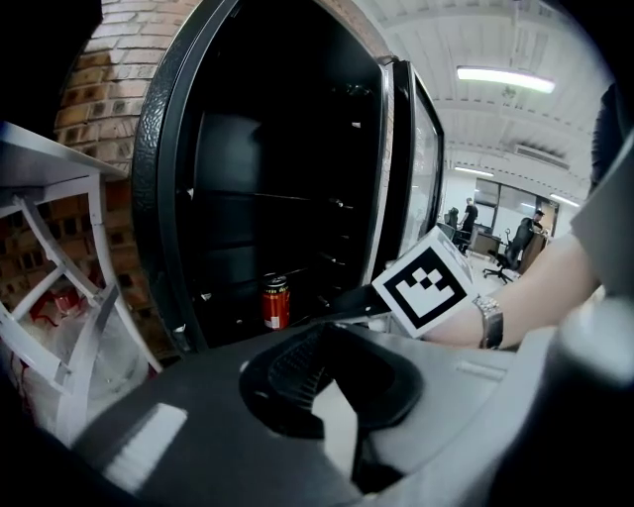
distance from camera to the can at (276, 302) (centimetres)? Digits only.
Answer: 29.0
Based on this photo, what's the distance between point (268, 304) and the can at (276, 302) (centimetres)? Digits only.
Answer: 1.7
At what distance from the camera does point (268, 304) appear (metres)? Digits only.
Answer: 0.287
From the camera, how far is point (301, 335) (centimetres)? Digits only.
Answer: 8.3
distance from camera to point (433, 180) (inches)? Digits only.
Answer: 17.8
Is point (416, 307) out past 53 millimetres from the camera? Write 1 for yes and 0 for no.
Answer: 1
